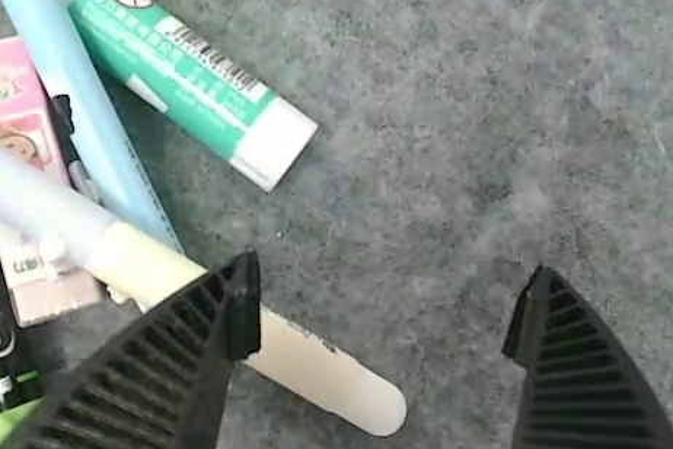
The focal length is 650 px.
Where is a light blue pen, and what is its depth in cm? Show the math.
Position in the image: (40, 25)
Edge pixels: (26, 46), (73, 22)
Span in the image = sqrt((73 - 26)^2 + (46 - 22)^2) = 53 px
Real span ≈ 1.1 cm
Depth = focal length * real span / span in the image = 650 * 1.1 / 53 = 13.5 cm
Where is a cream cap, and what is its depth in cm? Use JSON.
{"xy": [325, 378], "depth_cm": 13.7}
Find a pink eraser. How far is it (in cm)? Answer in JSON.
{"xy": [6, 129], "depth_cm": 13.4}
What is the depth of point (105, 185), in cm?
14.0
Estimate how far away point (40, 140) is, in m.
0.135
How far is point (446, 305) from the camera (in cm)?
16.0
